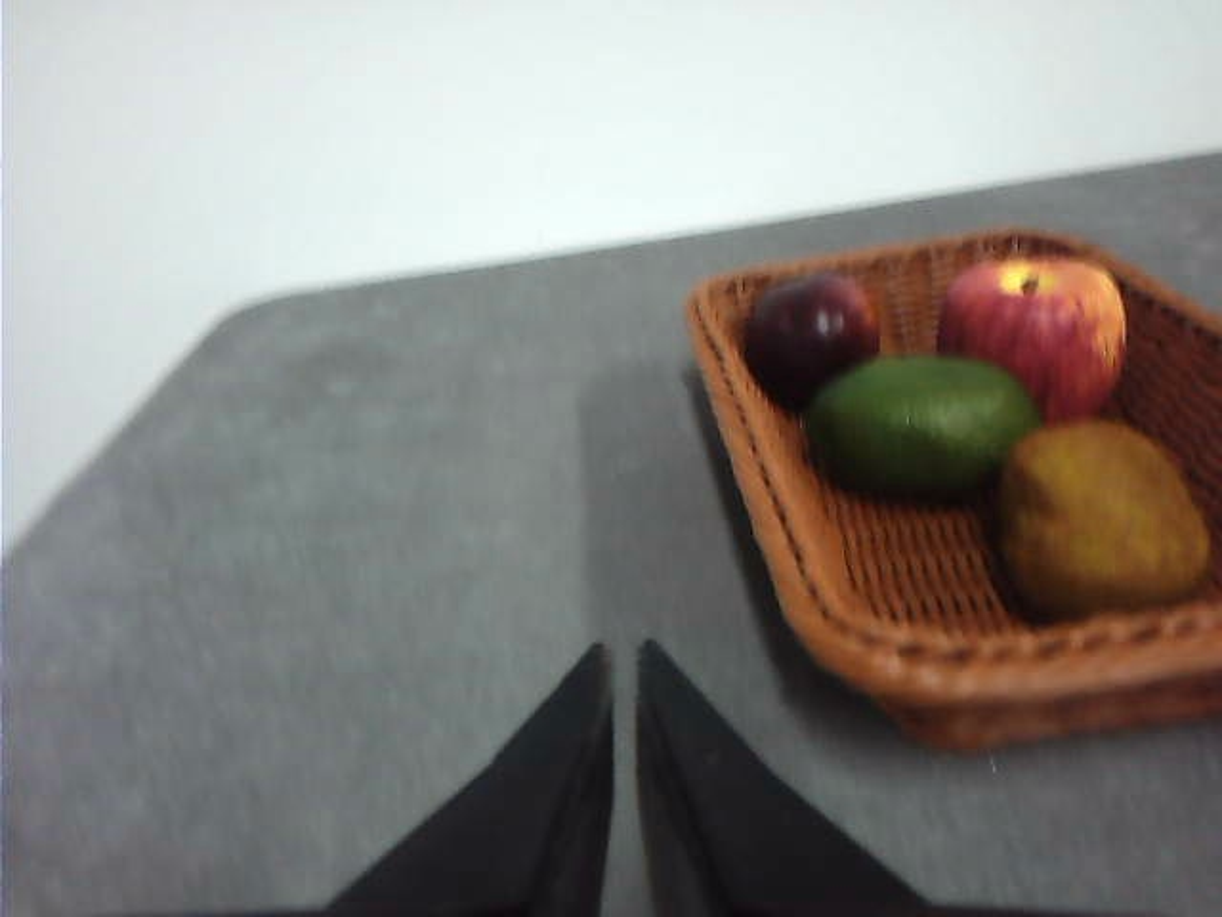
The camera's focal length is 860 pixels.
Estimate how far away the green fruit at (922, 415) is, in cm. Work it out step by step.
Actual size ≈ 5.6 cm
Opposite edges: (922, 356), (922, 503)
Apparent size = 503 - 356 = 147 px
Distance from the camera = focal length * actual size / apparent size = 860 * 5.6 / 147 = 32.8 cm
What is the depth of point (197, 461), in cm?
47.2
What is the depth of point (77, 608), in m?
0.370
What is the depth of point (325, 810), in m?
0.264
